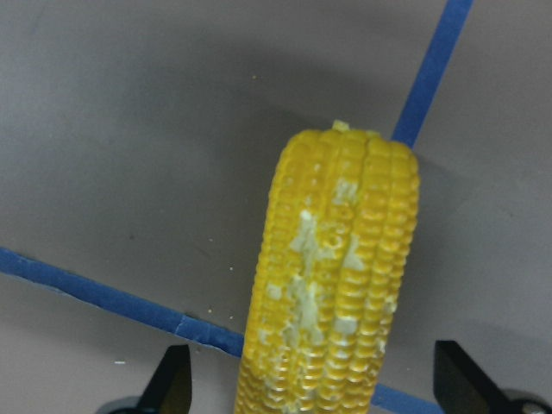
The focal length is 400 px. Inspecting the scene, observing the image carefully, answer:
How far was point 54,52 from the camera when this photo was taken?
157mm

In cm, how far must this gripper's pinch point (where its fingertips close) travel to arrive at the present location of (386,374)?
4.1

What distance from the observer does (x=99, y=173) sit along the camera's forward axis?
16.3cm

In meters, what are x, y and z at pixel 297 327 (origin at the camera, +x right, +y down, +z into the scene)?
(0.006, 0.037, 0.125)

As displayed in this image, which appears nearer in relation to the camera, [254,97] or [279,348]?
[279,348]

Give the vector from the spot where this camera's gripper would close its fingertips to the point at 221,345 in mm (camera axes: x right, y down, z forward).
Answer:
(-37, 1, 12)

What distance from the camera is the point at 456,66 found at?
0.531 feet

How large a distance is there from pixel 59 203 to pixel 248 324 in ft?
0.304

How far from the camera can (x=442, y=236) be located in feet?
0.556

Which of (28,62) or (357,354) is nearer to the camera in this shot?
(357,354)

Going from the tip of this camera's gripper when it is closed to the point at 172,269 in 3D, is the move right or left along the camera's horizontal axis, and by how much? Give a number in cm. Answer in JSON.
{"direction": "left", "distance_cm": 5.7}

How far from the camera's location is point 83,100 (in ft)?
0.524

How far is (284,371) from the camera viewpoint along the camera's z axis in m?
0.127

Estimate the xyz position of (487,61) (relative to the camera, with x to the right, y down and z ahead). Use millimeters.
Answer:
(85, -60, 162)

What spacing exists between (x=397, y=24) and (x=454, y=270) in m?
0.104

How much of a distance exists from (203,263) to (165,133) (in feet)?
0.183

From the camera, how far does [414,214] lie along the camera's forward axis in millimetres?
123

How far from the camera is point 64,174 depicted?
163 millimetres

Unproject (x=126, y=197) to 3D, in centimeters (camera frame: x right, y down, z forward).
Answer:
(-6.2, -0.4, 16.4)

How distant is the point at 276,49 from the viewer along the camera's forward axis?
0.159 meters

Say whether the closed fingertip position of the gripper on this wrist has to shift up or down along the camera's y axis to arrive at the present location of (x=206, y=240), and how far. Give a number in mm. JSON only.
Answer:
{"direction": "up", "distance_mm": 44}

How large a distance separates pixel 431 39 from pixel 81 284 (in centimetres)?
17.5

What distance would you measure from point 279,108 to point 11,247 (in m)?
0.125

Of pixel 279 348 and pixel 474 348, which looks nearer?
pixel 279 348

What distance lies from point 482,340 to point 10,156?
0.700 ft
